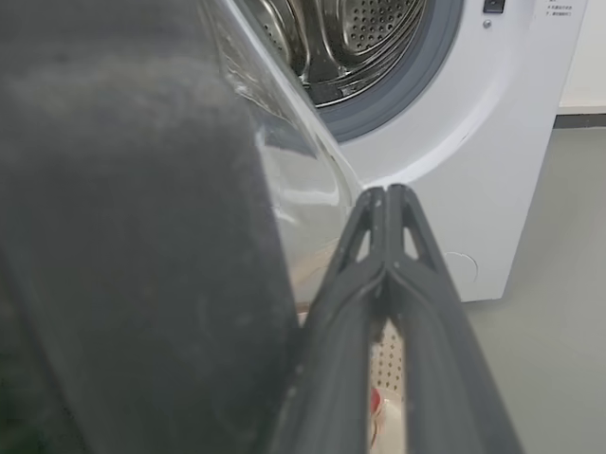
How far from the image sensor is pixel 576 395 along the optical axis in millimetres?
607

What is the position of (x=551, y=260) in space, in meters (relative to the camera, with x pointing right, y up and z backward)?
(0.454, -0.066, -0.796)

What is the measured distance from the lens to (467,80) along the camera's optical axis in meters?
0.486

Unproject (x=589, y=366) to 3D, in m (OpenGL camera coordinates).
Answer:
(0.418, -0.211, -0.637)

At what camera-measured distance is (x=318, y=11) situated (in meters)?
0.804

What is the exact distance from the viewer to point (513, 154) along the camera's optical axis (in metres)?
0.531

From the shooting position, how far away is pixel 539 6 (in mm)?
411

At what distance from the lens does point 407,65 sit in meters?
0.490

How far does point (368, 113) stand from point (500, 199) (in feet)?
0.714

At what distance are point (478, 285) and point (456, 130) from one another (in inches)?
11.11

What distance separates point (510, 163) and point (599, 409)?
1.197 ft

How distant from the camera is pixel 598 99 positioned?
1.097 metres

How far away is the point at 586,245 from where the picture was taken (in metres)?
0.812

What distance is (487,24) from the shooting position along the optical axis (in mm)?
443

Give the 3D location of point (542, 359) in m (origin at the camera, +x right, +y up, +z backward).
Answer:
(0.351, -0.200, -0.653)
